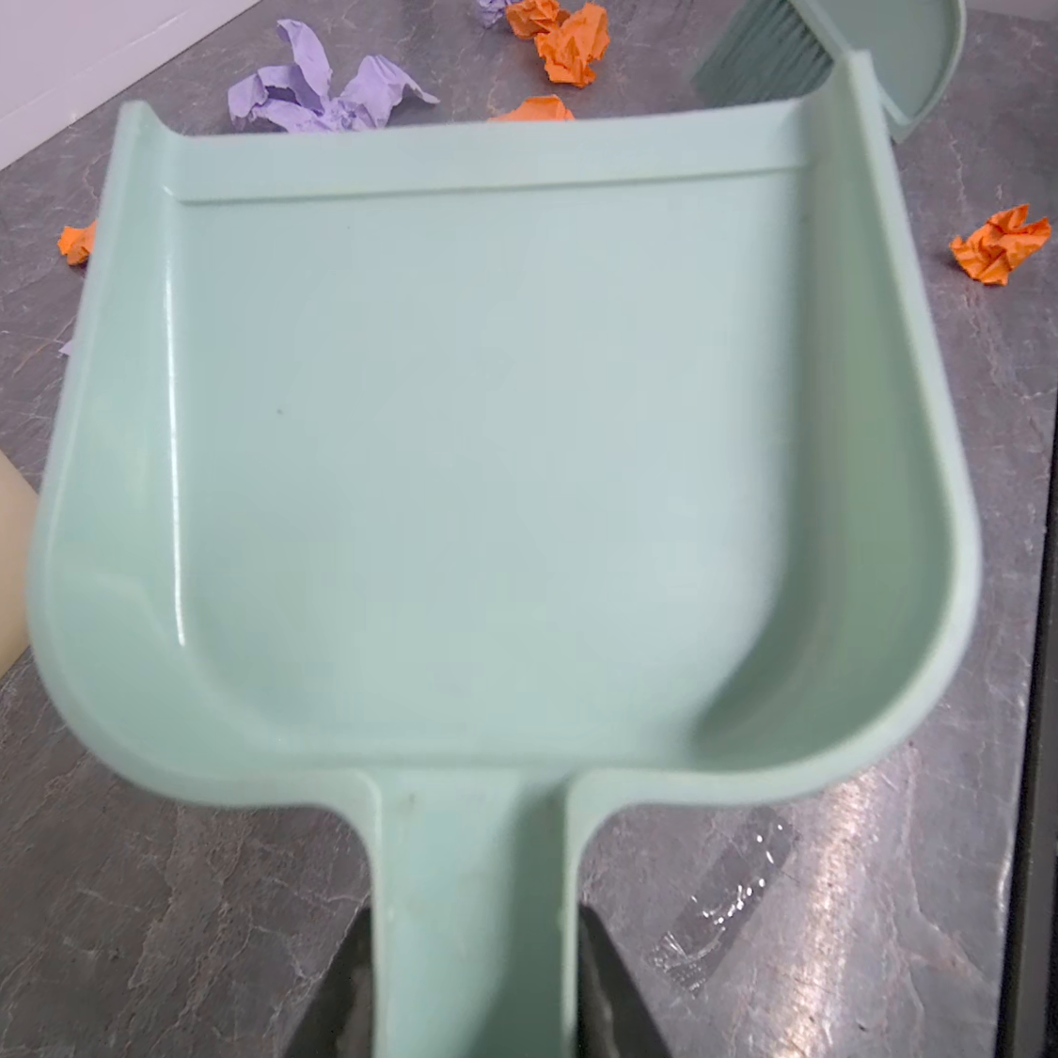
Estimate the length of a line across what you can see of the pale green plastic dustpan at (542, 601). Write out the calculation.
Actual size ≈ 13.0 cm
Opposite edges: (34, 637), (978, 572)
Size in the image = √((978 − 34)² + (637 − 572)²) = 946 px
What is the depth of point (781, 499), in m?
0.116
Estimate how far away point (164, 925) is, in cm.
22.7
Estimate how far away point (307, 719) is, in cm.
11.6
